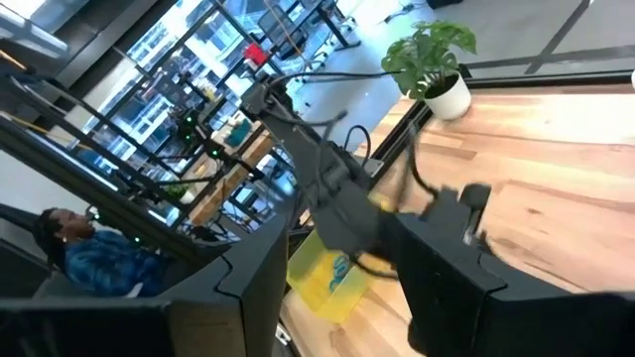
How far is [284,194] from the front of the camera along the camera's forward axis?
297.8 centimetres

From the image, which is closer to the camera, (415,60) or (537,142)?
(537,142)

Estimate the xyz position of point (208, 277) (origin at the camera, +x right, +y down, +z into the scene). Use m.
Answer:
(-0.022, 0.020, 0.065)

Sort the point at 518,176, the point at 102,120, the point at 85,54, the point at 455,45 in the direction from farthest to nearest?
the point at 85,54
the point at 102,120
the point at 455,45
the point at 518,176

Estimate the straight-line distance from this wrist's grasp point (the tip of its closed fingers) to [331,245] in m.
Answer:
0.203

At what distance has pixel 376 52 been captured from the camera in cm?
382.6

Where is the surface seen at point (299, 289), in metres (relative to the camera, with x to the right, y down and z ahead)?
(-0.036, 0.244, 0.700)

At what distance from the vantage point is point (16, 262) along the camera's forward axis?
2.917 metres

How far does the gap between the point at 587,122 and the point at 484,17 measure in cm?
278.0

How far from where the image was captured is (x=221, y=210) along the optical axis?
69.76 inches

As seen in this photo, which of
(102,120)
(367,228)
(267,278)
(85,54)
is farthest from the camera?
(85,54)

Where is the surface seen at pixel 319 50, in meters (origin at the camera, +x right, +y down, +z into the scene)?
(0.065, -1.878, 4.773)

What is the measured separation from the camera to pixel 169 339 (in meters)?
0.036

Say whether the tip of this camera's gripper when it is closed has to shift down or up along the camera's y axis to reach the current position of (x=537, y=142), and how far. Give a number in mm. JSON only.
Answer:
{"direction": "up", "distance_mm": 81}

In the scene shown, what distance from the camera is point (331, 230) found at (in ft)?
1.007

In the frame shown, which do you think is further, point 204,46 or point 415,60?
point 204,46

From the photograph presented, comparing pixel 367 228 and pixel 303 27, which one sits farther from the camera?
pixel 303 27

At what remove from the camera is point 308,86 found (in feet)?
15.928

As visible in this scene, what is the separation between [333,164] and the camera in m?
0.389

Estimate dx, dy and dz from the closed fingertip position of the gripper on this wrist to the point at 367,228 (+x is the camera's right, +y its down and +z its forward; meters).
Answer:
(0.036, 0.028, 0.181)

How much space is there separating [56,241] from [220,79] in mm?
3190

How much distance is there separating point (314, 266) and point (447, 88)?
0.517 meters

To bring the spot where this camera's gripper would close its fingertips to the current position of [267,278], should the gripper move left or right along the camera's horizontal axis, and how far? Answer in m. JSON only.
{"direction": "left", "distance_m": 0.022}

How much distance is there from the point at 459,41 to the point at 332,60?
4370mm

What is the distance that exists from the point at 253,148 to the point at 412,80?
119.0cm

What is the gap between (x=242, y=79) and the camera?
4.428 m

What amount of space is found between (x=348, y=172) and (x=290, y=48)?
4650 mm
